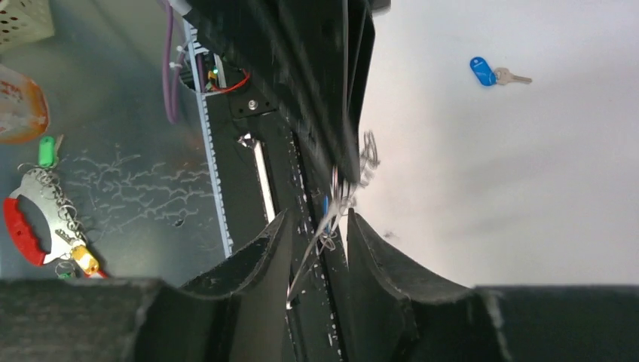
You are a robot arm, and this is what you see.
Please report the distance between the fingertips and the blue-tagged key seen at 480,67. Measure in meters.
Something like 0.427 meters.

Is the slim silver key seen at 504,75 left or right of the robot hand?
Should be right.

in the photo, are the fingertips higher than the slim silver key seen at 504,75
No.

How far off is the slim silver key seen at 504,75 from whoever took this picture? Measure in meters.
Approximately 0.463 meters.

